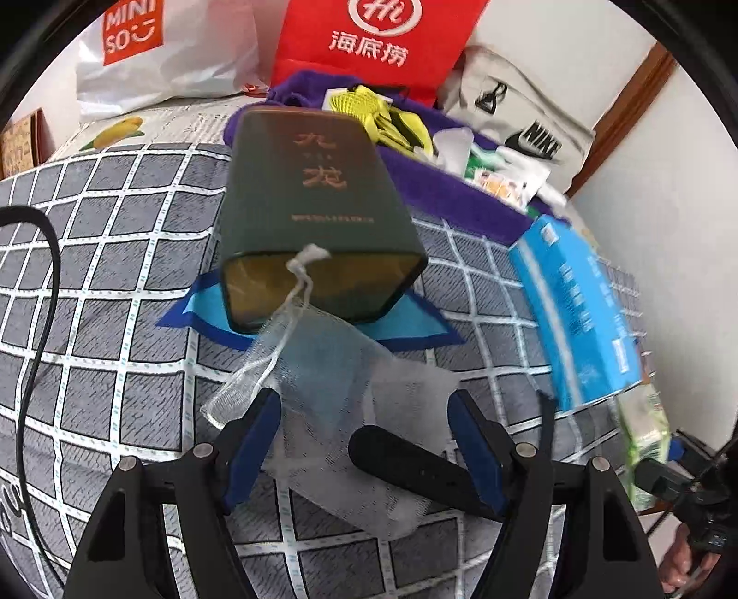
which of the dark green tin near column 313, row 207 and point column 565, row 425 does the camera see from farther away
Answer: Point column 565, row 425.
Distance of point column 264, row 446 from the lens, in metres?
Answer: That's 0.087 metres.
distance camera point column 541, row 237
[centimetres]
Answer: About 19.7 centimetres from the camera.
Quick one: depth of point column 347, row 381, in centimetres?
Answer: It's about 13.2 centimetres away.
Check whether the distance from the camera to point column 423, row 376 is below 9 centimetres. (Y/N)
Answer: N
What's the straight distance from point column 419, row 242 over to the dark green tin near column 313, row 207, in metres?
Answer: I'd say 0.043 metres.
